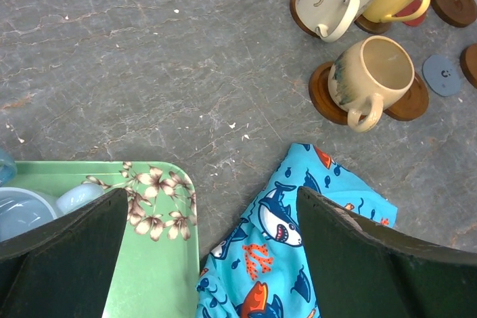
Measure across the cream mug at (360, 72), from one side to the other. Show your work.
Physical size ≈ 9.5 cm
Edge pixels: (341, 54), (392, 103)
Size in pixels = √((392 - 341)² + (103 - 54)²) = 71 px
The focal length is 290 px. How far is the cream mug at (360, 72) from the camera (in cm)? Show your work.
Depth = focal length · physical size / size in pixels = 290 · 9.5 / 71 = 38.8 cm
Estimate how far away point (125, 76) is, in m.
0.400
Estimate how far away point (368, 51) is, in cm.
40.0
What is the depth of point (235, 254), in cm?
34.0
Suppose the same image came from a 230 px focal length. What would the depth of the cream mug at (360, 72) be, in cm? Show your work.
Depth = focal length · physical size / size in pixels = 230 · 9.5 / 71 = 30.8 cm
